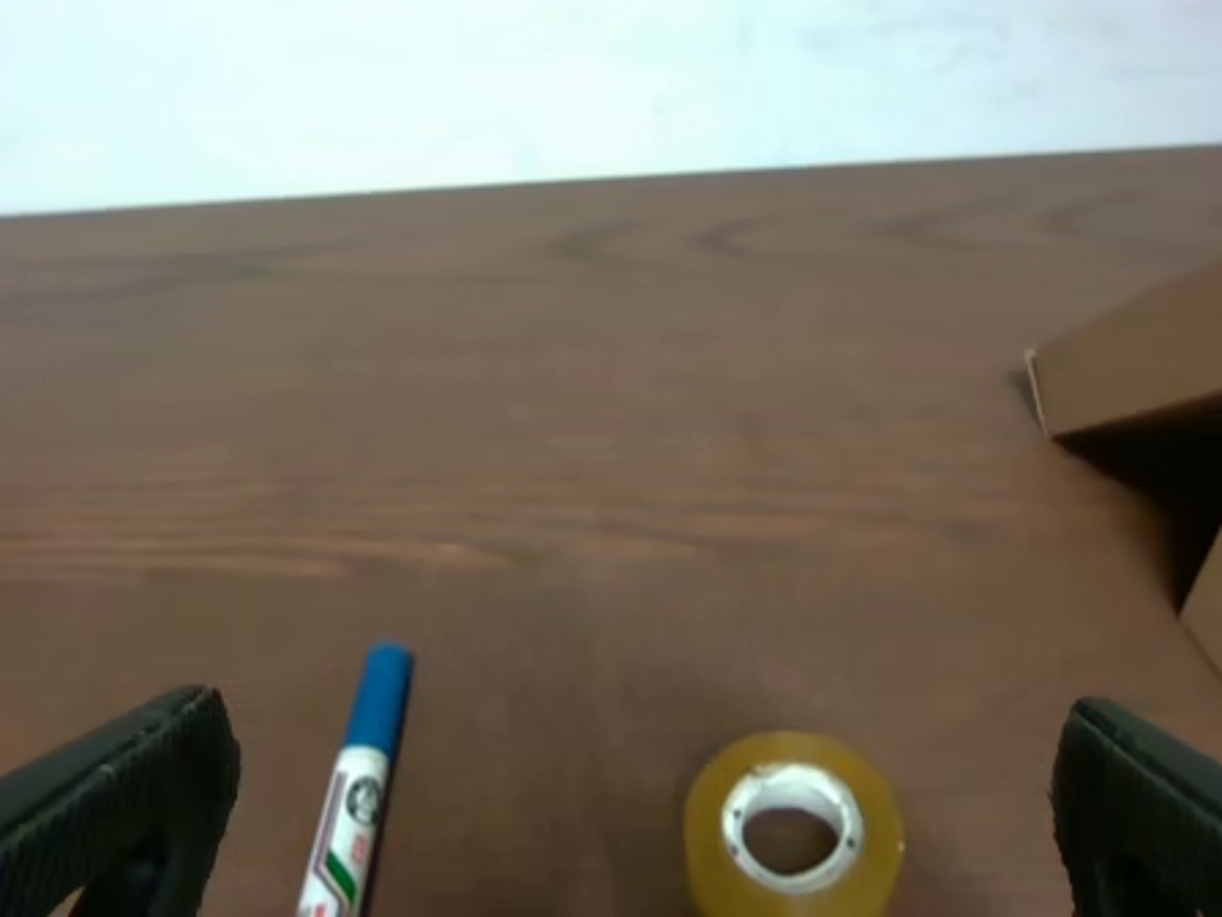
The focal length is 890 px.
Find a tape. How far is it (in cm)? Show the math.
Location: (784, 770)
Edge pixels: (686, 824), (901, 824)
Size in the image = 901 - 686 = 215 px
Actual size ≈ 5.5 cm
Depth = focal length * actual size / size in the image = 890 * 5.5 / 215 = 22.8 cm
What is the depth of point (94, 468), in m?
0.390
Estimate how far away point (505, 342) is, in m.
0.451
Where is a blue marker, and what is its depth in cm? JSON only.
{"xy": [336, 877], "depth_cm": 22.6}
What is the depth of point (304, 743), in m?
0.275
